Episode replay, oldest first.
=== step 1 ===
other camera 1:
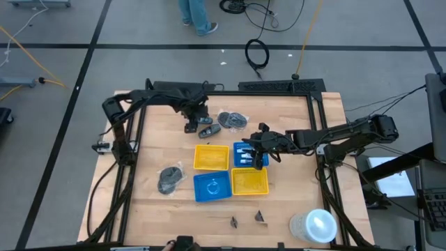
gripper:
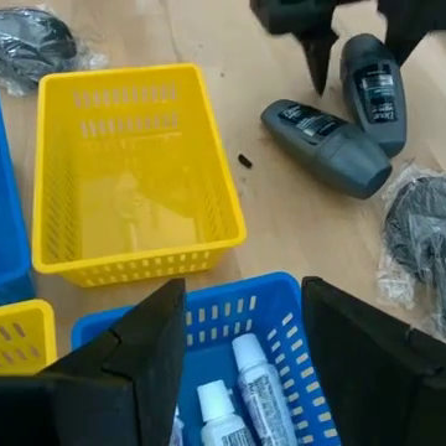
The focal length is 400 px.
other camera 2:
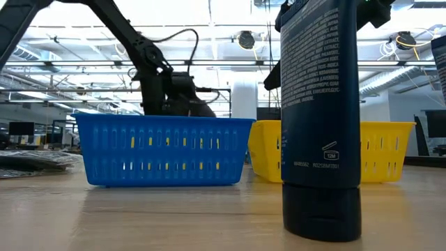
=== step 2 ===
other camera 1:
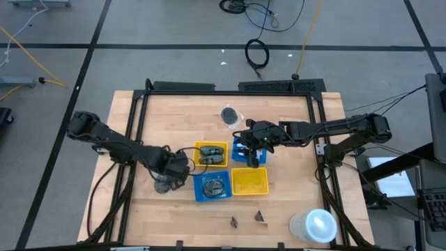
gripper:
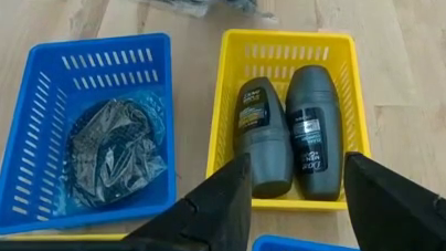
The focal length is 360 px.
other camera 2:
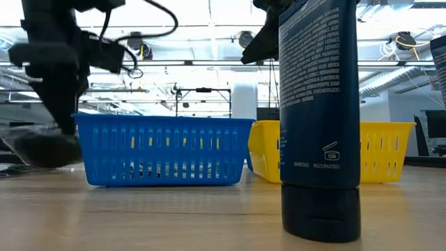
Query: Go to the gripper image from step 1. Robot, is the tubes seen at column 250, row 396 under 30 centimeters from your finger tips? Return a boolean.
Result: true
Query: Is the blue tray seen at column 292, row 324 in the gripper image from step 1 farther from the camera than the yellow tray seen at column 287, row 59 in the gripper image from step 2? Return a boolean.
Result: false
